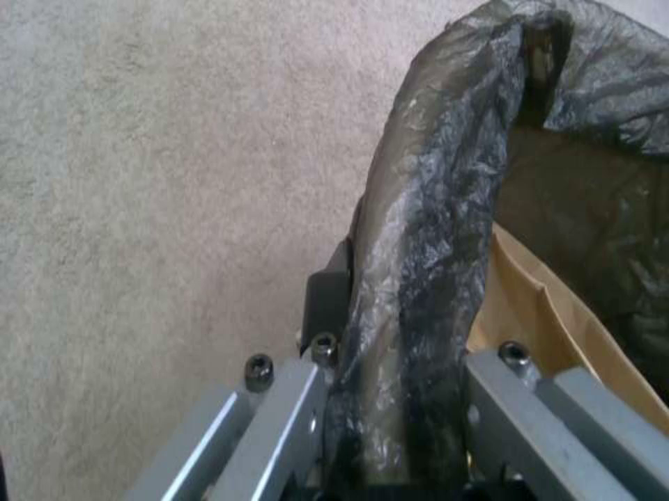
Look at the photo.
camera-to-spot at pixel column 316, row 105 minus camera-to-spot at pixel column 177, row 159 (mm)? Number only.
62

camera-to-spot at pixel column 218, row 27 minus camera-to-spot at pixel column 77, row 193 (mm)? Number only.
90

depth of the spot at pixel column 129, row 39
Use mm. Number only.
377

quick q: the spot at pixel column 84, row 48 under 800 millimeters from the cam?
yes

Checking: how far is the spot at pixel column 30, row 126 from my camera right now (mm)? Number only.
326

